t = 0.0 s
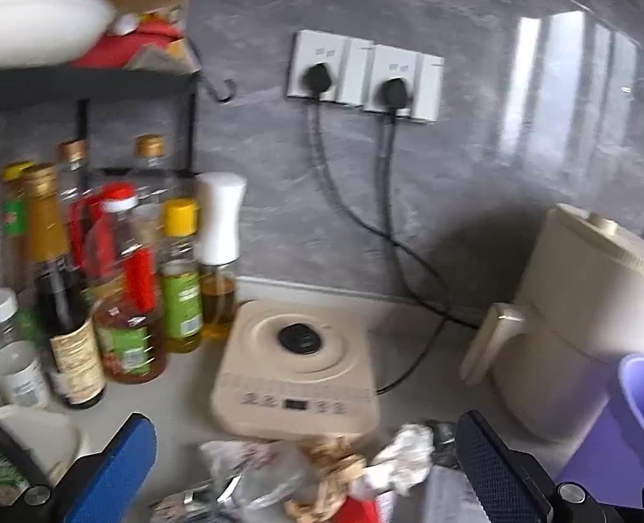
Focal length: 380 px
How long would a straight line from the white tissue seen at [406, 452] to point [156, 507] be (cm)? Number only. 22.2
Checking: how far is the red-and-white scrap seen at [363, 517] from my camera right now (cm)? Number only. 25.1
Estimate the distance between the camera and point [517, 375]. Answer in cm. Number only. 41.3
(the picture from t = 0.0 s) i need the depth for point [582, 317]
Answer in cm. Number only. 33.0
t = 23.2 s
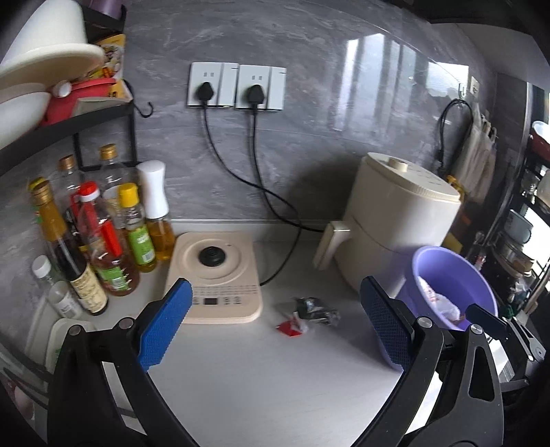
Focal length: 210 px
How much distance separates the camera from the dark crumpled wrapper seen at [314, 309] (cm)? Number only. 32.2
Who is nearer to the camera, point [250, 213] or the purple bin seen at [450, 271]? purple bin seen at [450, 271]
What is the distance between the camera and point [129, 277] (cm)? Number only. 31.6
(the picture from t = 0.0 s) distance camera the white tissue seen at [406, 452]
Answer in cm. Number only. 31.0
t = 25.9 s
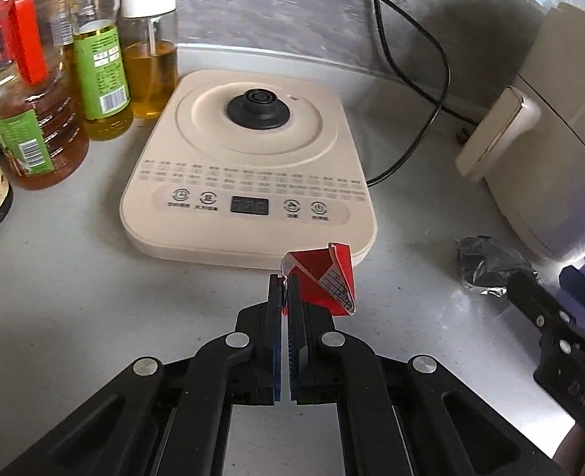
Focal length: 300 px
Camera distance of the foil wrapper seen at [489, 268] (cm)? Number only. 17.9
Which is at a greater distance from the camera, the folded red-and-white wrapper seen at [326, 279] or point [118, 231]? point [118, 231]
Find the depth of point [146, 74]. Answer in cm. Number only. 21.7
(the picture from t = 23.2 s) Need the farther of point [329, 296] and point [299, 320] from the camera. point [329, 296]
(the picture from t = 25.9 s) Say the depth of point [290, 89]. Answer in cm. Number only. 27.3
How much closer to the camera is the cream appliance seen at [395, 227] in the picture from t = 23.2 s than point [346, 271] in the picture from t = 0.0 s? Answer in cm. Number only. 22.8
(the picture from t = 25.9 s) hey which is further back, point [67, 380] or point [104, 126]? point [104, 126]
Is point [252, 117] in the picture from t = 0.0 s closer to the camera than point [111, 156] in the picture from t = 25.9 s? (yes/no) no
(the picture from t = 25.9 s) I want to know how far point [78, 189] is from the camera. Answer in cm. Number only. 19.1
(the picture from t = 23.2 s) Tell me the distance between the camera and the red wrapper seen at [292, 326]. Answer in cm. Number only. 32.6
